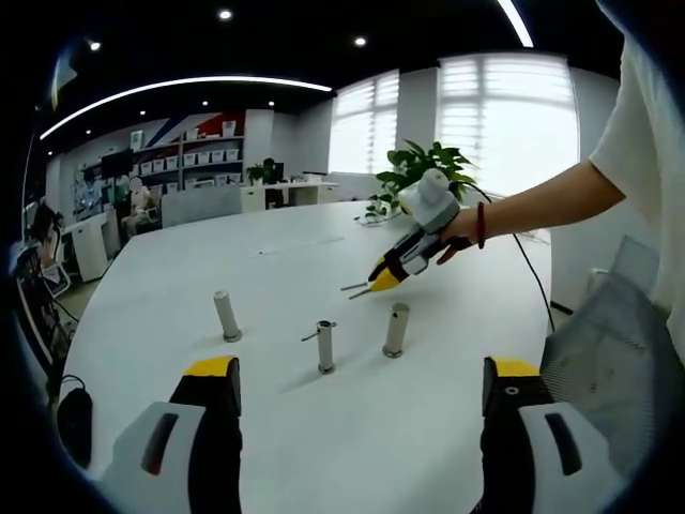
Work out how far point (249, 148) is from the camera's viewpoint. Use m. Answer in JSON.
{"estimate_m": 4.285}
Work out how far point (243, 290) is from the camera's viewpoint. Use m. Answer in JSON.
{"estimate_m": 0.356}
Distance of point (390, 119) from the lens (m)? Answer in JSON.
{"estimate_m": 2.917}
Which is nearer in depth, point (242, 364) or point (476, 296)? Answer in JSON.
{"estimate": "point (242, 364)"}
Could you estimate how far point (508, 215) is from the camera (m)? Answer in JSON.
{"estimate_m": 0.249}
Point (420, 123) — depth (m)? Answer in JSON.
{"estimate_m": 2.504}
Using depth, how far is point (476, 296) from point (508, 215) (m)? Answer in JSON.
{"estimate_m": 0.189}
